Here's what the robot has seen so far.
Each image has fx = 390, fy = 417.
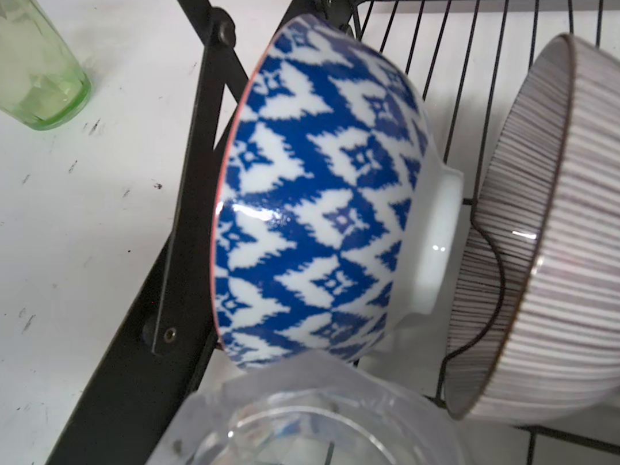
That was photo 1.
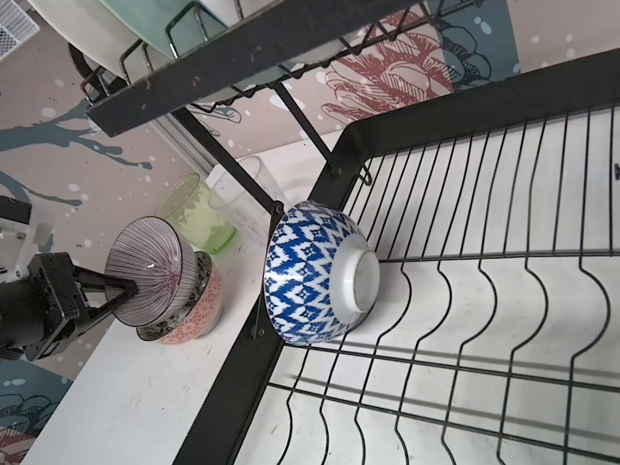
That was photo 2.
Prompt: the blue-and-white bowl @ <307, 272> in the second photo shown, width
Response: Maybe 0.092 m.

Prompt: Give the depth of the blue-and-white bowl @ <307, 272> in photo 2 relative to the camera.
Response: I'd say 0.283 m.

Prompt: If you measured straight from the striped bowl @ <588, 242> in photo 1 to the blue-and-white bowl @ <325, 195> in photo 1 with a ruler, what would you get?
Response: Close to 0.057 m.

